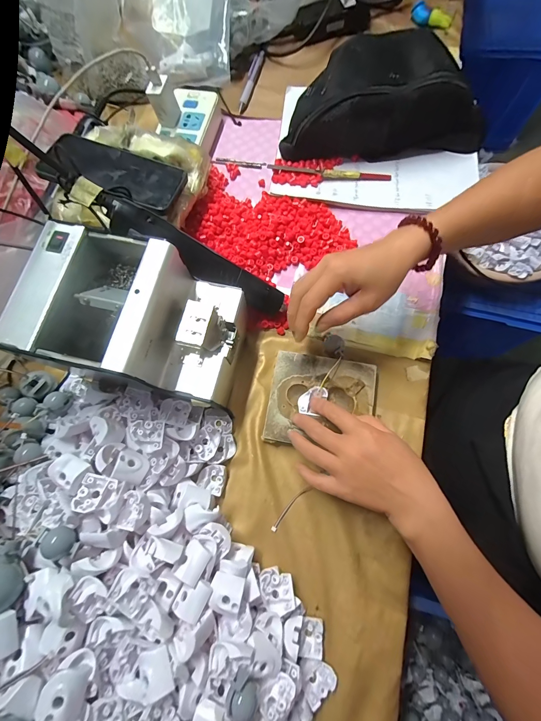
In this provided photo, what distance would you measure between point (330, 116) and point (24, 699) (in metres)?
0.683

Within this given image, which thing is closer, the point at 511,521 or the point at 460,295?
the point at 511,521

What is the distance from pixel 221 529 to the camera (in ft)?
0.979

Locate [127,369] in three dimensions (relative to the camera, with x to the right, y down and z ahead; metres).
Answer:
(-0.116, 0.007, 0.244)

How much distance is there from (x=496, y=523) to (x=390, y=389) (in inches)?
6.62

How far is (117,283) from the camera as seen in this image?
319 mm

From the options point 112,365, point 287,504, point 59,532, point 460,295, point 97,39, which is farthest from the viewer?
point 460,295

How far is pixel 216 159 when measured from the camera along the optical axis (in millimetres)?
492

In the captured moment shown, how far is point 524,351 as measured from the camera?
1259mm

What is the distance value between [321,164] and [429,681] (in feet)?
3.028

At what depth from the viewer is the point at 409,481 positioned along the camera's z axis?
0.846 ft

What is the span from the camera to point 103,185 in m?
0.374

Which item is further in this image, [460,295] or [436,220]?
[460,295]

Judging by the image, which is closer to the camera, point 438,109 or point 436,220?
point 436,220

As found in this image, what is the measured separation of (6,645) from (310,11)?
3.208ft

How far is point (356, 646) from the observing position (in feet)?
0.996

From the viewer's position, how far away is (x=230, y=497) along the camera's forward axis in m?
0.343

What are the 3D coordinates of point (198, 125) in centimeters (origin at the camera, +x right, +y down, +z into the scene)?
(-11.4, -37.2, 47.9)

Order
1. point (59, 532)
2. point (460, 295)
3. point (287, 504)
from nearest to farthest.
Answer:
point (59, 532) < point (287, 504) < point (460, 295)

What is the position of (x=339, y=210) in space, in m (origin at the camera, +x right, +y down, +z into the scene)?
(0.101, -0.219, 0.441)

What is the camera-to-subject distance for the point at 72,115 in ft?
1.469

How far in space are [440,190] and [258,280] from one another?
1.017 ft

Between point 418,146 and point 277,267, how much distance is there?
286 millimetres
